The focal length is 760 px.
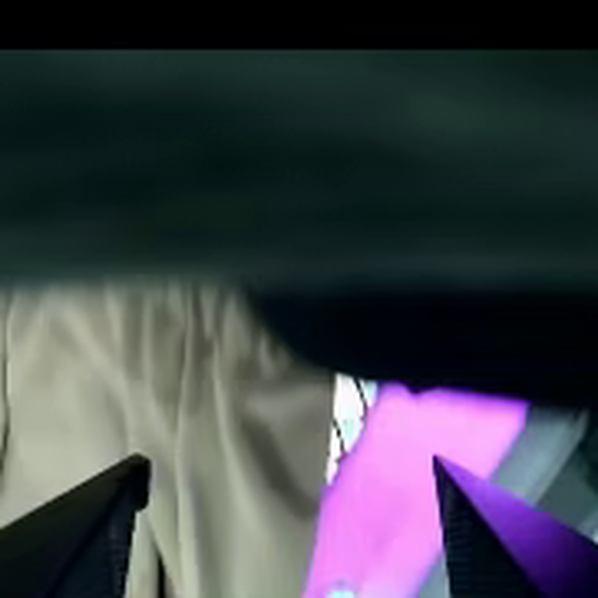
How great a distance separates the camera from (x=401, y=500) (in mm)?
220

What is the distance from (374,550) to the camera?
8.98 inches

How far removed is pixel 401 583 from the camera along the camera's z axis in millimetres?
226

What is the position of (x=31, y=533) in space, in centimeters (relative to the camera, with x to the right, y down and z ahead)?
(-4.3, 3.7, 11.7)

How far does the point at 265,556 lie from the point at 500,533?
13.6 centimetres

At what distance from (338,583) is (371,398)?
0.217 ft

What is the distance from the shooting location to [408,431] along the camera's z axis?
213 mm

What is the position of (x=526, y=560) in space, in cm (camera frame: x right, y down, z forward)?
(3.5, 4.0, 11.6)

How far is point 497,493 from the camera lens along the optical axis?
14.1 cm

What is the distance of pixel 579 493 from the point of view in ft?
0.642

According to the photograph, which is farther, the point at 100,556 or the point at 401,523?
the point at 401,523

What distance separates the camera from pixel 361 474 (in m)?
0.224

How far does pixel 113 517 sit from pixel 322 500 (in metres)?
0.108

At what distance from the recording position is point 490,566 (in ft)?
0.424

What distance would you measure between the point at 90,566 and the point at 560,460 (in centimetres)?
12.5

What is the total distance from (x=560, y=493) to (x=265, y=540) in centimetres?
9.6

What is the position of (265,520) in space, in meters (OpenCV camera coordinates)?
(-0.011, 0.072, 0.242)

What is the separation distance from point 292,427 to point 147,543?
0.082m

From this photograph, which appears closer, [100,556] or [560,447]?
[100,556]

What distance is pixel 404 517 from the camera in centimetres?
22.1

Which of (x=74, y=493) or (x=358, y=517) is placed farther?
(x=358, y=517)
